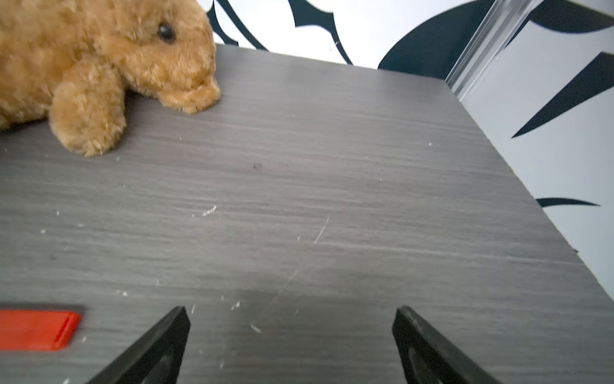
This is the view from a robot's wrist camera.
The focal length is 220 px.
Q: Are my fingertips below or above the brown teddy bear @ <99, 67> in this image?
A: below
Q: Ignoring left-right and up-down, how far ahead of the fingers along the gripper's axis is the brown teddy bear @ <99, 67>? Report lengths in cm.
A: about 15.6 cm
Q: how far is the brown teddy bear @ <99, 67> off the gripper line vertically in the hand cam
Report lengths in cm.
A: 9.7 cm up
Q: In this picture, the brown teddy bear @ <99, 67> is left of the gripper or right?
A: left
